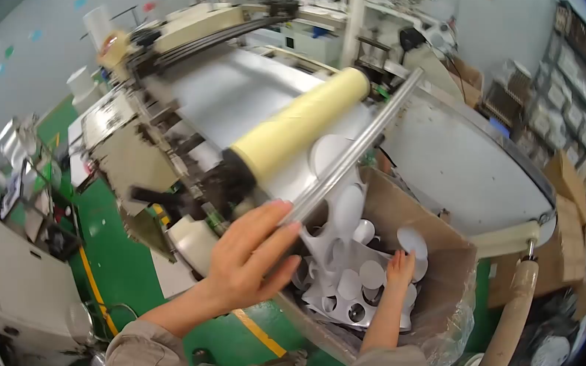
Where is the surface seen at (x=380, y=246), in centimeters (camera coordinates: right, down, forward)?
(39.1, 28.6, 94.1)

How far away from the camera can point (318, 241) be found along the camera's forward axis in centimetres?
46.8

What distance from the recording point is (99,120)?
364 mm

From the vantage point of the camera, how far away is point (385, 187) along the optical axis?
77.0 centimetres

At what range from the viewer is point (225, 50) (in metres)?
0.748

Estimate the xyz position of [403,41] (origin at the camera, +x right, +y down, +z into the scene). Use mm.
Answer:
(590, -718, 915)

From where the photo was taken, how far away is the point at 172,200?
1.013ft

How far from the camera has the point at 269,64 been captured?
653 mm

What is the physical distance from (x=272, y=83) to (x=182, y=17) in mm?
492

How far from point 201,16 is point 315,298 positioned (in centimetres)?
105.5

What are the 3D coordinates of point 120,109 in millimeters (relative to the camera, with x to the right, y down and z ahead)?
(-392, -163, 390)

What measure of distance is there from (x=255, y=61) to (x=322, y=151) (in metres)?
0.434

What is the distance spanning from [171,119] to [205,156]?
0.861ft

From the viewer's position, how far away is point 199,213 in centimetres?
33.1

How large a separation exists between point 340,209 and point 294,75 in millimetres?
407

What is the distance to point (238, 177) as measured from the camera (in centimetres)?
35.2

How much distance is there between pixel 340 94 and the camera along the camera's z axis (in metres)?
0.448
